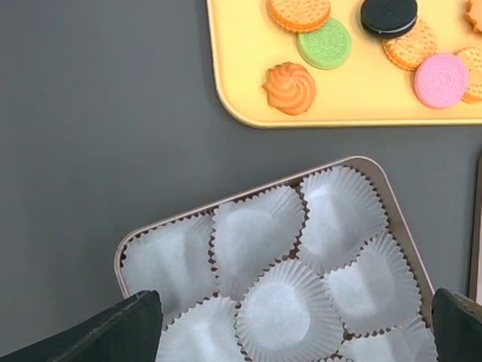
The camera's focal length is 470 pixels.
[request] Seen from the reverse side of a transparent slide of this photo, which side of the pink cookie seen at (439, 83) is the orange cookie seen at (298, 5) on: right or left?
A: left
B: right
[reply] B: right
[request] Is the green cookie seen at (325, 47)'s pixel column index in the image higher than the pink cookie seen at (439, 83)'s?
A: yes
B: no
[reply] B: no
